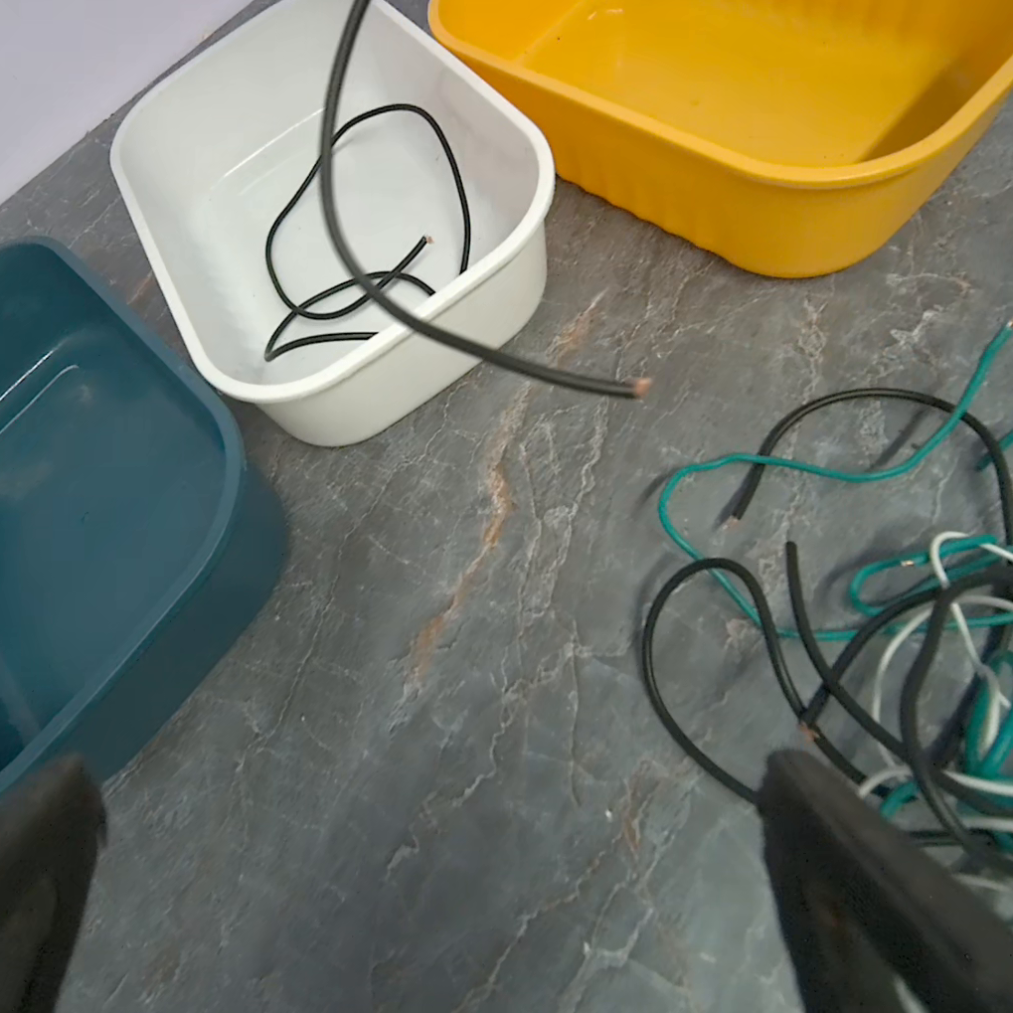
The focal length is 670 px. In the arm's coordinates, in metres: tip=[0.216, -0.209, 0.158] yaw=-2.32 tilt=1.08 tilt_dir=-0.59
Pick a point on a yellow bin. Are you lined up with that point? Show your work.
Yellow bin: pixel (763, 30)
Going straight down, the gripper lands at: (544, 852)
Error right in the picture ≈ 0.154 m
Error up in the picture ≈ 0.336 m
Picture right, in the arm's axes = (cos(yaw), sin(yaw)) = (cos(-2.32), sin(-2.32)) = (-0.681, -0.732)
Picture up, in the arm's axes = (-sin(yaw), cos(yaw)) = (0.732, -0.681)
Move = error right · picture right + error up · picture up = 0.154 · (-0.681, -0.732) + 0.336 · (0.732, -0.681) = (0.141, -0.342) m
Goal = tip + move = (0.216, -0.209) + (0.141, -0.342) = (0.357, -0.551) m
Length of the move = √(0.141² + (-0.342)²) = 0.370 m
Lined up (within 0.02 m)? 0.370 ≥ 0.02, so no
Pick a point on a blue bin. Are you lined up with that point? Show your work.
Blue bin: pixel (35, 518)
Going straight down, the gripper lands at: (544, 852)
Error right in the picture ≈ -0.239 m
Error up in the picture ≈ 0.140 m
Picture right, in the arm's axes = (cos(yaw), sin(yaw)) = (cos(-2.32), sin(-2.32)) = (-0.681, -0.732)
Picture up, in the arm's axes = (-sin(yaw), cos(yaw)) = (0.732, -0.681)
Move = error right · picture right + error up · picture up = -0.239 · (-0.681, -0.732) + 0.140 · (0.732, -0.681) = (0.265, 0.080) m
Goal = tip + move = (0.216, -0.209) + (0.265, 0.080) = (0.481, -0.129) m
Length of the move = √(0.265² + 0.080²) = 0.277 m
Lined up (within 0.02 m)? 0.277 ≥ 0.02, so no
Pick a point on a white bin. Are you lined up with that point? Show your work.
White bin: pixel (214, 149)
Going straight down, the gripper lands at: (544, 852)
Error right in the picture ≈ -0.155 m
Error up in the picture ≈ 0.341 m
Picture right, in the arm's axes = (cos(yaw), sin(yaw)) = (cos(-2.32), sin(-2.32)) = (-0.681, -0.732)
Picture up, in the arm's axes = (-sin(yaw), cos(yaw)) = (0.732, -0.681)
Move = error right · picture right + error up · picture up = -0.155 · (-0.681, -0.732) + 0.341 · (0.732, -0.681) = (0.355, -0.119) m
Goal = tip + move = (0.216, -0.209) + (0.355, -0.119) = (0.571, -0.328) m
Length of the move = √(0.355² + (-0.119)²) = 0.374 m
Lined up (within 0.02 m)? 0.374 ≥ 0.02, so no
